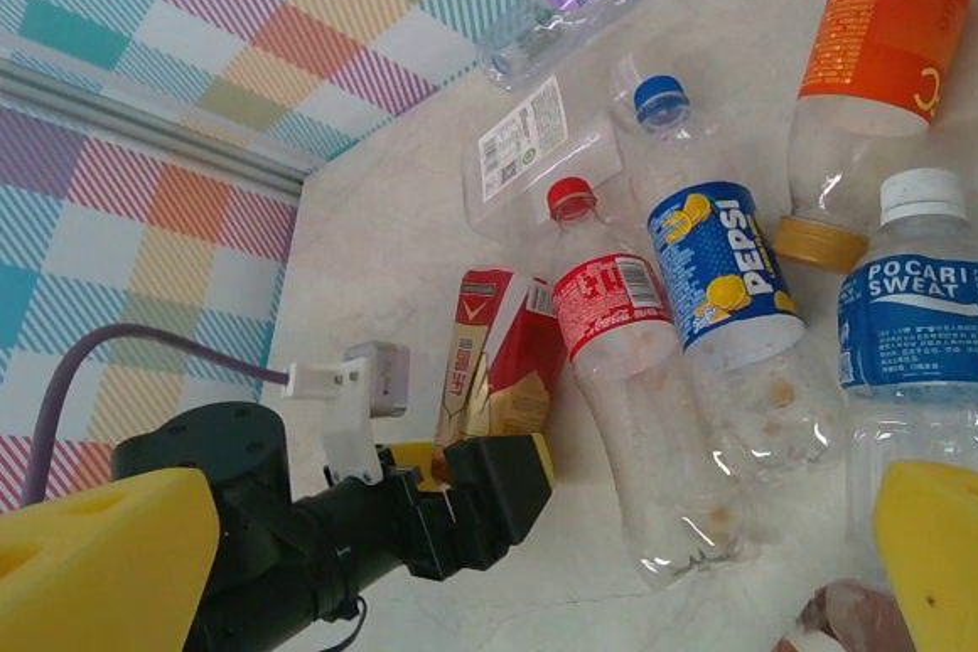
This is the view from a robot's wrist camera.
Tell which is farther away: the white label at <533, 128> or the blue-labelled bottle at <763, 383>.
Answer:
The white label.
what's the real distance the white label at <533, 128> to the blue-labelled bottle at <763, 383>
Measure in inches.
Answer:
9.0 inches.
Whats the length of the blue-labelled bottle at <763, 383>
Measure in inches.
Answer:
8.7 inches.
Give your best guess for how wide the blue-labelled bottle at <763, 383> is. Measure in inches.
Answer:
2.1 inches.
